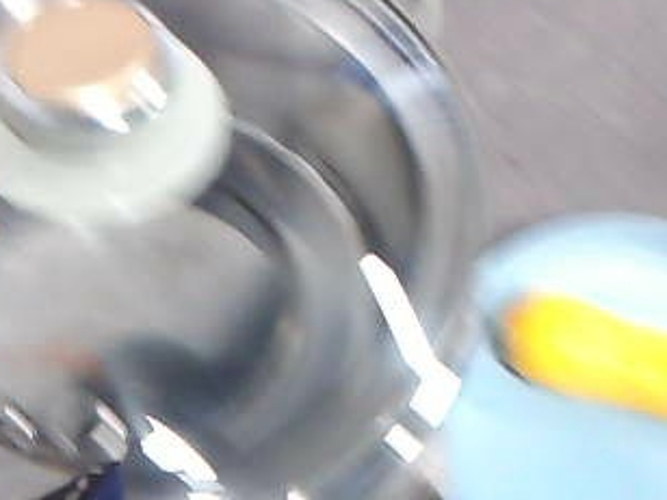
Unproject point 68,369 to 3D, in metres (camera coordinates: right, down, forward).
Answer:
(-0.103, 0.047, 0.391)

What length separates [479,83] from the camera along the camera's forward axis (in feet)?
1.69

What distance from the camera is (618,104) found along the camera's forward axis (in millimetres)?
515

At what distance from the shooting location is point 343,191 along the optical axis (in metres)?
0.40

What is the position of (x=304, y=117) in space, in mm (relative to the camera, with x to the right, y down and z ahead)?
(-11, -52, 391)

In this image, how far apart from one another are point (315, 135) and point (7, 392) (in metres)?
0.15

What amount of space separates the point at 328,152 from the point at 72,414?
5.54 inches

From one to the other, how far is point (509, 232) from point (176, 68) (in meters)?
0.24

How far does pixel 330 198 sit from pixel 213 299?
0.07 metres

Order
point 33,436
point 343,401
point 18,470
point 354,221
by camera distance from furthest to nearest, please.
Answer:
point 354,221 > point 33,436 > point 18,470 > point 343,401

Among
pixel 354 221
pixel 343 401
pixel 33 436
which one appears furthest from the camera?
pixel 354 221

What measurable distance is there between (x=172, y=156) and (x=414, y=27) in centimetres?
12.0

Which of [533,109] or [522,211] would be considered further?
[533,109]

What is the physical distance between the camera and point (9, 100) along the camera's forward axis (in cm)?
25.6

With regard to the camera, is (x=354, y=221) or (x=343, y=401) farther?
(x=354, y=221)

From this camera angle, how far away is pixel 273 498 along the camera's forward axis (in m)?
0.27

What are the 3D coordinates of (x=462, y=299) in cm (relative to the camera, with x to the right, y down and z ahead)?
(4.0, 1.6, 30.3)

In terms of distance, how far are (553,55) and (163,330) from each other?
26.2cm

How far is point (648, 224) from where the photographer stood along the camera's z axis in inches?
17.83

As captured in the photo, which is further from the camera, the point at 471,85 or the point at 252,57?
the point at 471,85

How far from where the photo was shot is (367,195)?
385 mm

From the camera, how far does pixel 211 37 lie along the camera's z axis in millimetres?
377

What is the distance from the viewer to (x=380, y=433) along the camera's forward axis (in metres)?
0.28
